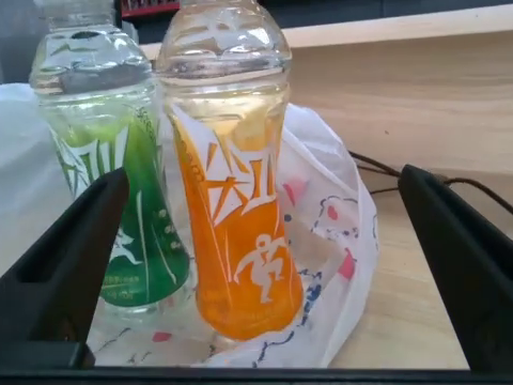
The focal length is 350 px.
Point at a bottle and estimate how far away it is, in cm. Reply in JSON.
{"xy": [93, 83], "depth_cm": 18.3}
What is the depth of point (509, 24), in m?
0.266
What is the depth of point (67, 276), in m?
0.078
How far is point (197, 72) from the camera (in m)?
0.149
